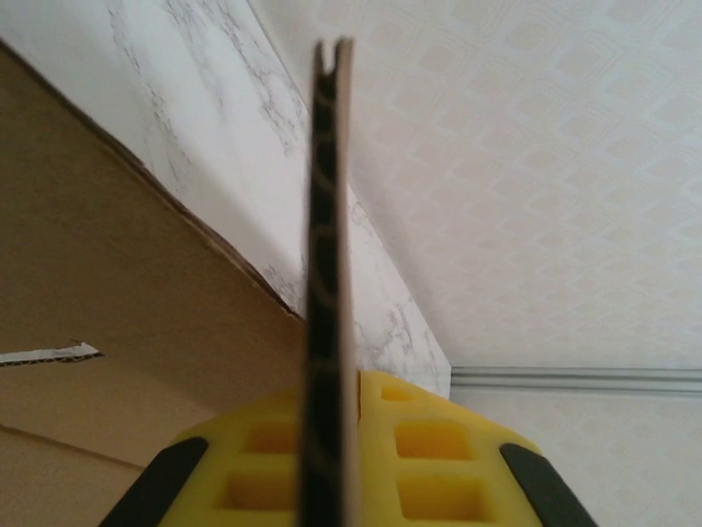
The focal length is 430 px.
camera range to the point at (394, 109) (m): 0.42
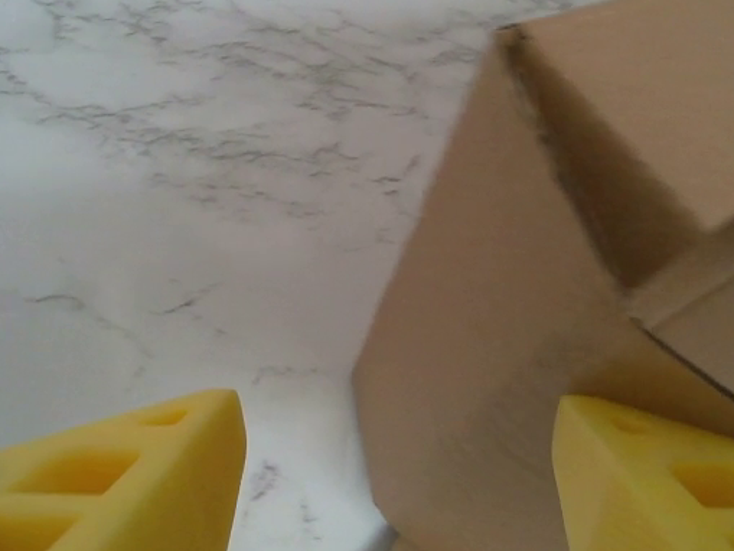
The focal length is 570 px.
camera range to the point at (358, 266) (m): 0.25
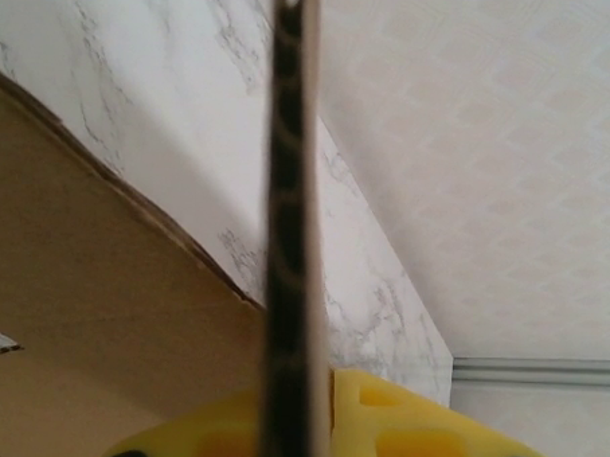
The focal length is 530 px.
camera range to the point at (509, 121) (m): 0.44
